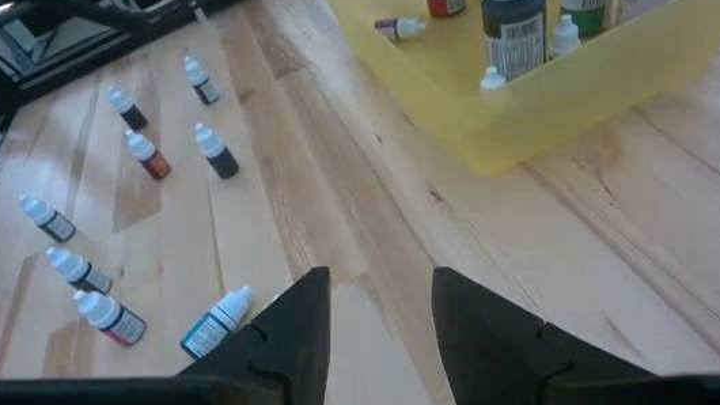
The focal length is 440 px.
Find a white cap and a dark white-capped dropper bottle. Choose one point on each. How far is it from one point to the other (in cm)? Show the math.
White cap: at (565, 33), depth ≈ 27.2 cm
Dark white-capped dropper bottle: at (212, 148), depth ≈ 33.9 cm
Gap in the image plane ≈ 24.7 cm
Depth gap = 33.9 - 27.2 = 6.7 cm
Straight-line distance = √(gap in the image plane² + depth gap²) = √(24.7² + 6.7²) = 25.6 cm
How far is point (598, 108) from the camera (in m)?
0.258
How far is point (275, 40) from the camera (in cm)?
51.1
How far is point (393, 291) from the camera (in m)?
0.241
